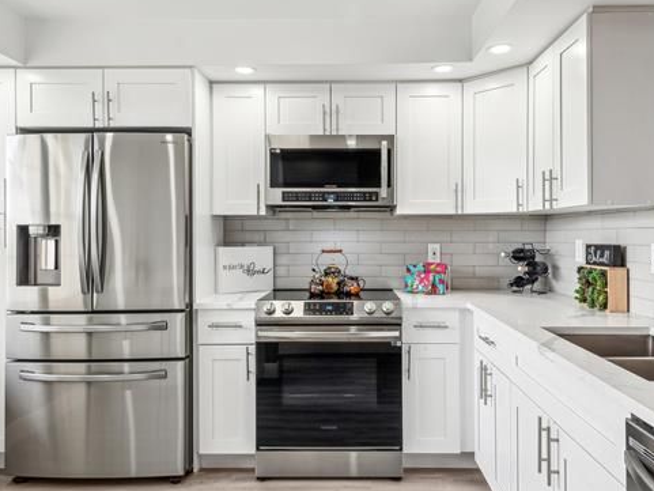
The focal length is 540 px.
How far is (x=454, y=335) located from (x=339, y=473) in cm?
97

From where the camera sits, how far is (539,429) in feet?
5.98

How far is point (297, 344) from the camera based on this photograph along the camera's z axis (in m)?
2.94

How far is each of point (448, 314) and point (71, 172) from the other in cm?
214

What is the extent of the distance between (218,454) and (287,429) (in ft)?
1.47

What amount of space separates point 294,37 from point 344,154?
71cm

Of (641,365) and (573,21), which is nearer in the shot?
(641,365)

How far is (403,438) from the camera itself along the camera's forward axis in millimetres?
2968

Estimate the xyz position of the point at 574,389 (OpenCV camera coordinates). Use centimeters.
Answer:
(70, 41, 152)

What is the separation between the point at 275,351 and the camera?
2.95 meters

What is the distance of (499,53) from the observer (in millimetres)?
2778

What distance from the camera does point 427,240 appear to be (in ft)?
11.8

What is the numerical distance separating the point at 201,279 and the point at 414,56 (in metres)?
1.72

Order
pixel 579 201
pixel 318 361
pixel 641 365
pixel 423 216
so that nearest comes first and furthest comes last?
pixel 641 365 < pixel 579 201 < pixel 318 361 < pixel 423 216

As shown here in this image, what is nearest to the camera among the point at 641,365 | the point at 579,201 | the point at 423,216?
the point at 641,365

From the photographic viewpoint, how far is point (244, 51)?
2982 mm

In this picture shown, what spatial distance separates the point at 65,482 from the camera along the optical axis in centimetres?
298

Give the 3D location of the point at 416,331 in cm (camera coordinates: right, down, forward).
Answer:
(50, 47, 299)

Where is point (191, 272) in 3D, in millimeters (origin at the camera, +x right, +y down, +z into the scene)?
(-737, 147, 2995)

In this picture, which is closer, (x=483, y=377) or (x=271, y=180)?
(x=483, y=377)

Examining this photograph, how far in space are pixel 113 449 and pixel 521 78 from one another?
9.77ft

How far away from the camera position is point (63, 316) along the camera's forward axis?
291 cm

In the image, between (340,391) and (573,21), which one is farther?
(340,391)
